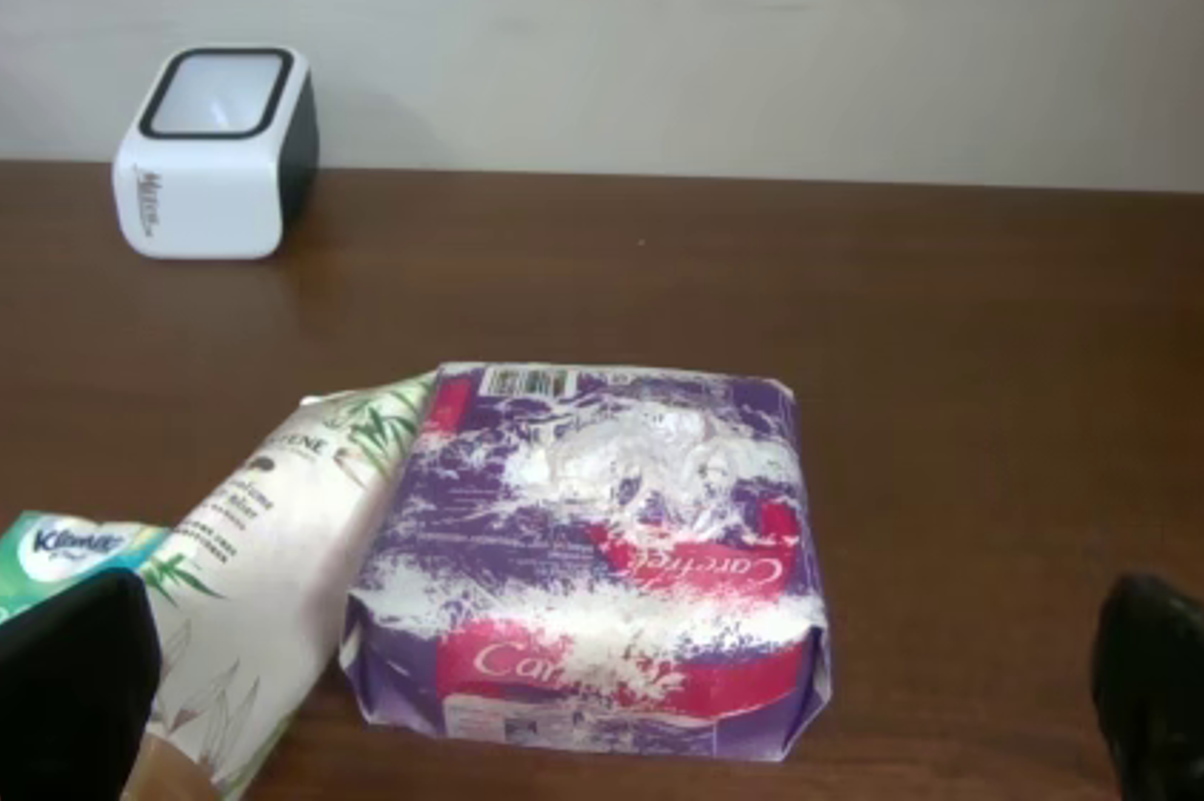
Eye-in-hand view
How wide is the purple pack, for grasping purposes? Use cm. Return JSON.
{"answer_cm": 12}
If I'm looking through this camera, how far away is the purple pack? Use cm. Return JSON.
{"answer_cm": 24}
